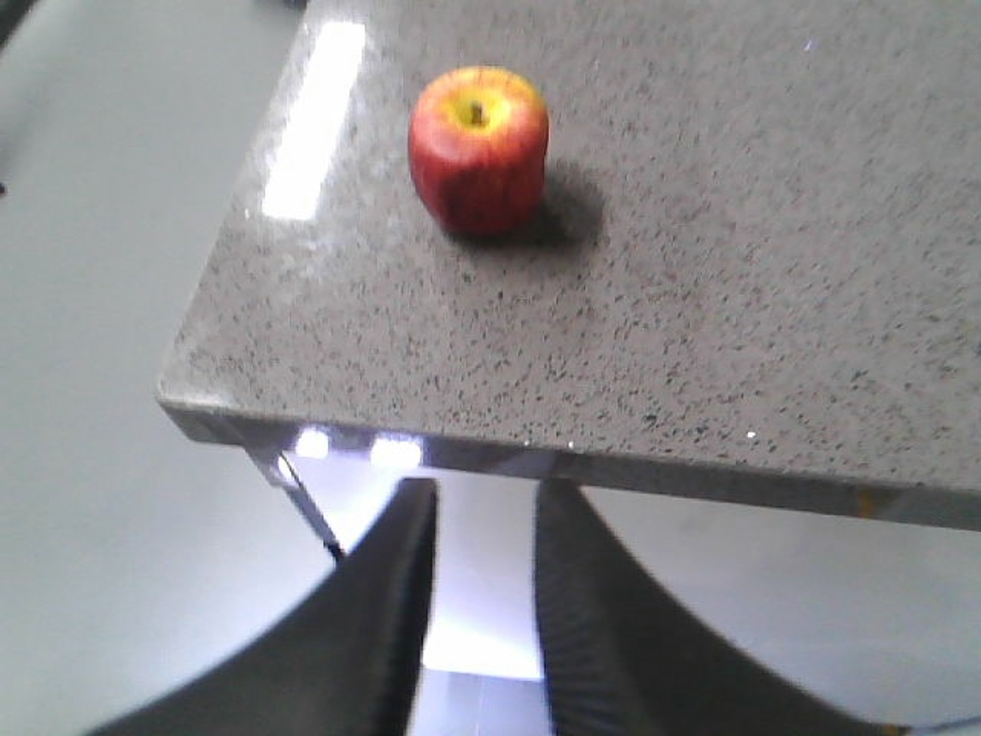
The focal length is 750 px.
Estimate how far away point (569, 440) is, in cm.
31.5
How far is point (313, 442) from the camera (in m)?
0.344
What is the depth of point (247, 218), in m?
0.385
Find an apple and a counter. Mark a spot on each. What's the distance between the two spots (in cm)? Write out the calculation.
Apple: at (479, 146), depth ≈ 32.0 cm
Counter: at (736, 307), depth ≈ 34.8 cm
Offset across the image ≈ 13.6 cm
Depth offset = 34.8 - 32.0 = 2.8 cm
Distance = sqrt(offset across the image^2 + depth offset^2) = sqrt(13.6^2 + 2.8^2) = 13.9 cm
